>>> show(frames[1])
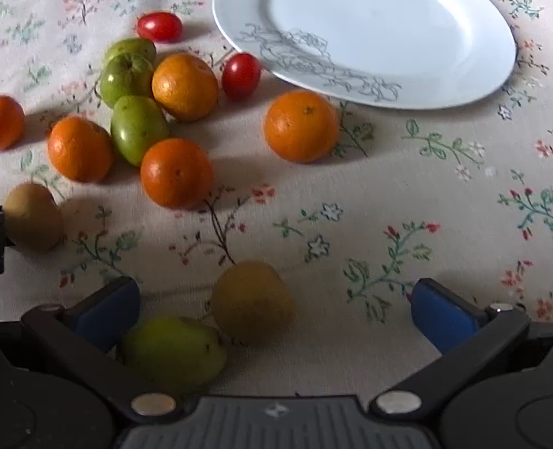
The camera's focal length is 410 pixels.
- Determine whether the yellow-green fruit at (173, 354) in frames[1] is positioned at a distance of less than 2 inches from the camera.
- Nope
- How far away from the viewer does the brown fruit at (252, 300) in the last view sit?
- 5.4 inches
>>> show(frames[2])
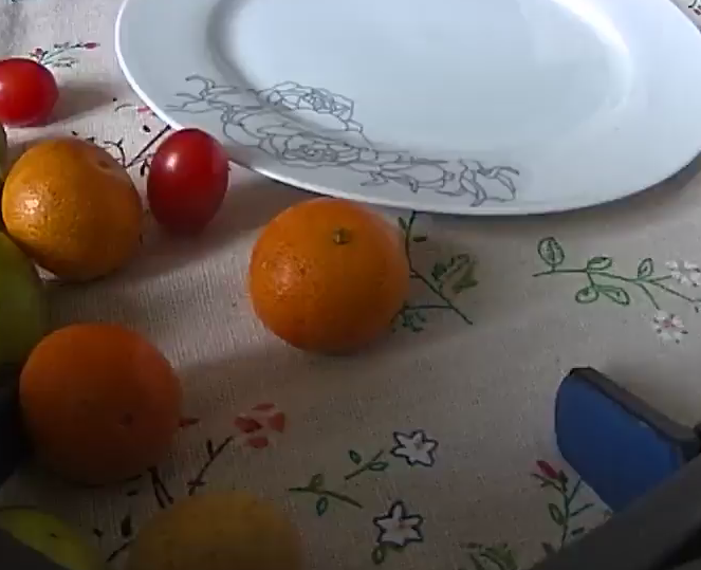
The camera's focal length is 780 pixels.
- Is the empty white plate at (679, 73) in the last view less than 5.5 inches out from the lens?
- Nope
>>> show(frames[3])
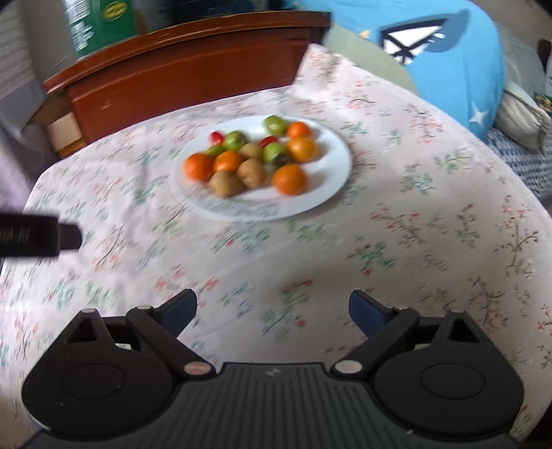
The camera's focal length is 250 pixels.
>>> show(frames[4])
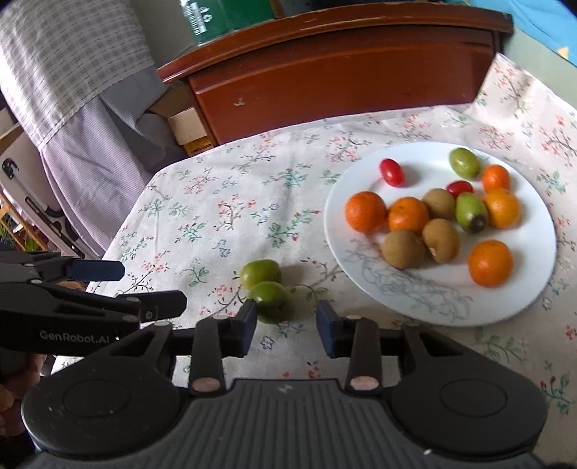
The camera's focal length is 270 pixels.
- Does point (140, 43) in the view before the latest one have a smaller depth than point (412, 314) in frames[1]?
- Nope
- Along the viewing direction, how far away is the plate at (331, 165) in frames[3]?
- 10.8 inches
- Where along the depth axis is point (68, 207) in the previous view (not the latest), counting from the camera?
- 11.0 inches
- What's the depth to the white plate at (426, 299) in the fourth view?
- 5.8 inches
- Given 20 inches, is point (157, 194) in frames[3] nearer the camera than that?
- Yep
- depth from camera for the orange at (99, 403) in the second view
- 5.3 inches
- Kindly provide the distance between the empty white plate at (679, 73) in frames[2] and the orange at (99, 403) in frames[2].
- 8.3 inches
